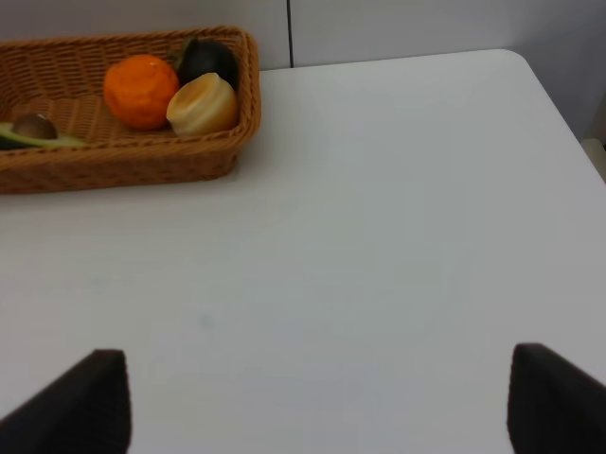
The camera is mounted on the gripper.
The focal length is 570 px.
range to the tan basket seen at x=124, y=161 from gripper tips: 41 centimeters
